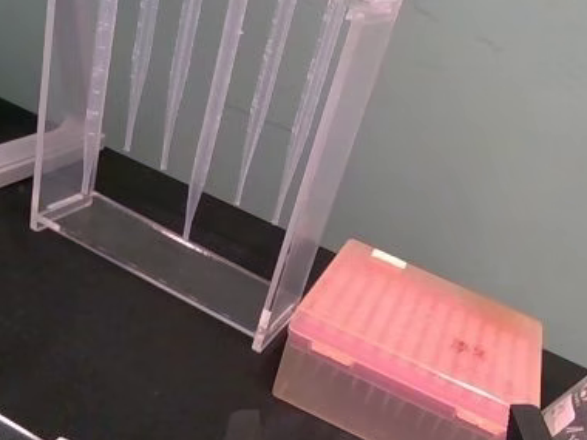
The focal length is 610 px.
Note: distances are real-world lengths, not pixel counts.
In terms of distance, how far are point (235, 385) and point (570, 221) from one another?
0.504 metres

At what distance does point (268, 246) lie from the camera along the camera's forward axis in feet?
1.380

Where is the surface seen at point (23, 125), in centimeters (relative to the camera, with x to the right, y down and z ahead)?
(-19.9, -7.0, 46.6)

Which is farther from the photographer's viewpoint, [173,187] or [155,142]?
[155,142]

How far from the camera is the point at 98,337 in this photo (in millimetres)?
302

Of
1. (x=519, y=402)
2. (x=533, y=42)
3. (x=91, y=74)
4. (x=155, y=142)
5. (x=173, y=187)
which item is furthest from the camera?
(x=155, y=142)

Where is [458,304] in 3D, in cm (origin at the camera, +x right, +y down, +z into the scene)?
(8.5, 4.4, 30.9)

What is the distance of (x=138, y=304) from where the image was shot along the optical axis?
1.078ft

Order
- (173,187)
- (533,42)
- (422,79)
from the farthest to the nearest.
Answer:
(422,79) → (533,42) → (173,187)

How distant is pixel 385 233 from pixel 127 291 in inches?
18.54

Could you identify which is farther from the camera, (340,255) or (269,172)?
(269,172)

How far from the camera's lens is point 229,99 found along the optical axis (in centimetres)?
75.4

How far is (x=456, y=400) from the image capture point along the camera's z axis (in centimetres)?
25.7

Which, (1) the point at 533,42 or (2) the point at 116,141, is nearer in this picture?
(1) the point at 533,42

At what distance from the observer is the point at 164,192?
1.433 feet

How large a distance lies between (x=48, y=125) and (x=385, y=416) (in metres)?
0.228

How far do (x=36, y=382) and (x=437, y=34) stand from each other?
20.49 inches

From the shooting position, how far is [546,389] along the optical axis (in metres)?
0.361

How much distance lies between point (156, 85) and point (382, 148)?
0.298 m

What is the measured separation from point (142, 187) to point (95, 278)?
0.370 ft

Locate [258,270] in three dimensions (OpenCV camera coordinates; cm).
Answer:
(-2.2, 3.3, 39.3)

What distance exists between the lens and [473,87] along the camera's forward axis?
0.641 metres

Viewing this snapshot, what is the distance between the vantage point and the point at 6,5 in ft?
2.732
